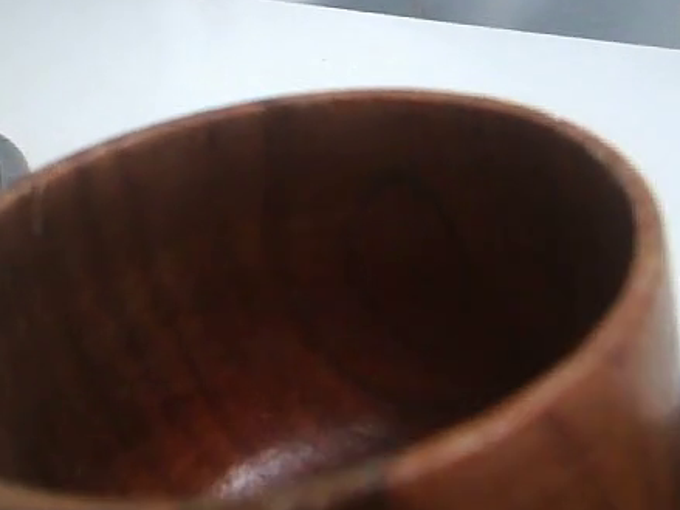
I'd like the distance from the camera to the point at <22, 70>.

It's 41.6 centimetres away.

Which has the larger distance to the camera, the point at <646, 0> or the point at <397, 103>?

The point at <646, 0> is the farther one.

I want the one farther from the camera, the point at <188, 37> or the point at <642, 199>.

That would be the point at <188, 37>.

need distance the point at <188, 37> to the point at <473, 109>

38.2 centimetres or so.

